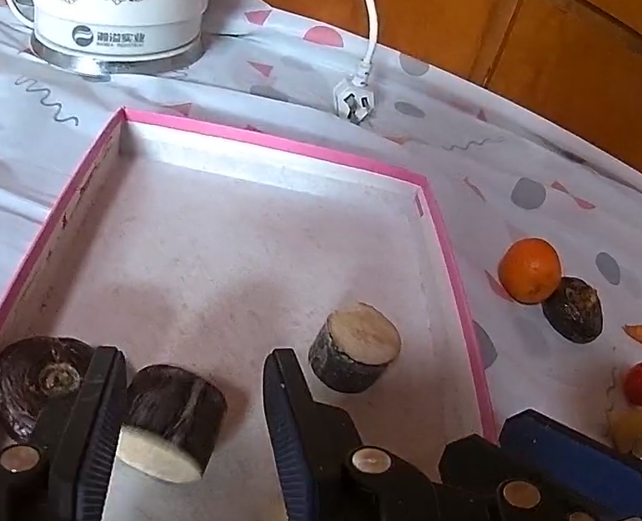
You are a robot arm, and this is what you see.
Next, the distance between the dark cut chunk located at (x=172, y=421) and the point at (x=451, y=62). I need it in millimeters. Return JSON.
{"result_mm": 464}

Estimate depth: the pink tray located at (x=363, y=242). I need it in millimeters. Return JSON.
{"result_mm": 285}

